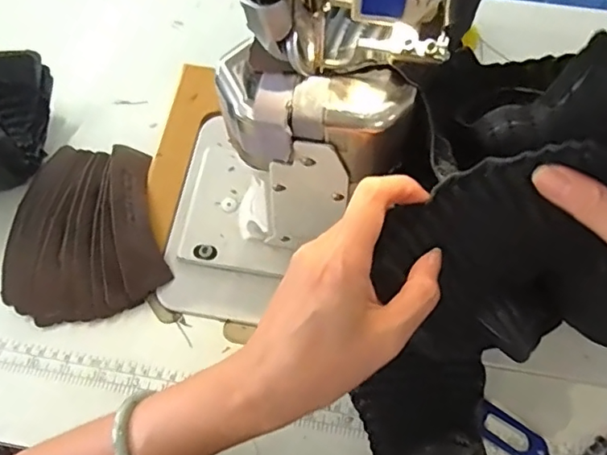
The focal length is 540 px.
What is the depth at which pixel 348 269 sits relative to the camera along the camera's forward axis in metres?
0.25

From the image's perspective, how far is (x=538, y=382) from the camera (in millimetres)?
379

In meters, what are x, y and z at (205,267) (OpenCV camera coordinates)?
(-0.075, 0.031, 0.412)

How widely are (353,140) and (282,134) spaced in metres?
0.04

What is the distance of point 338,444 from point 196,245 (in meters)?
0.18

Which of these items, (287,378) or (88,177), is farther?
(88,177)

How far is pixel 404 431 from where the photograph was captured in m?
0.35

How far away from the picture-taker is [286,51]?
0.25 meters

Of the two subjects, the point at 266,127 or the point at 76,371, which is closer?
the point at 266,127

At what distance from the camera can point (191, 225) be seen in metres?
0.43

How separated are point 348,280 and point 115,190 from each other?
252 mm

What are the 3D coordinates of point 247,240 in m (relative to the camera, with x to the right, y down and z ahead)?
(-0.043, 0.010, 0.416)

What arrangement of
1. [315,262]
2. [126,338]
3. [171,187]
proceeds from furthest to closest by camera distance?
1. [171,187]
2. [126,338]
3. [315,262]

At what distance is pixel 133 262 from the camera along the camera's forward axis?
406mm

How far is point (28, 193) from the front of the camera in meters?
0.43

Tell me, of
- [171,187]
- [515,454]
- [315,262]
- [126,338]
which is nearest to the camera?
[315,262]

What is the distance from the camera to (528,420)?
364mm

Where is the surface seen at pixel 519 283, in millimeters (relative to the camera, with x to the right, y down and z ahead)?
(129, 34, 321)

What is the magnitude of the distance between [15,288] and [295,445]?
0.24 metres

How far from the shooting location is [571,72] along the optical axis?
0.25 metres

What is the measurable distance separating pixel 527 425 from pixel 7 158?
16.59 inches

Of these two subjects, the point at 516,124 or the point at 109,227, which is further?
the point at 109,227

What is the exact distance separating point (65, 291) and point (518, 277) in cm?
31.5
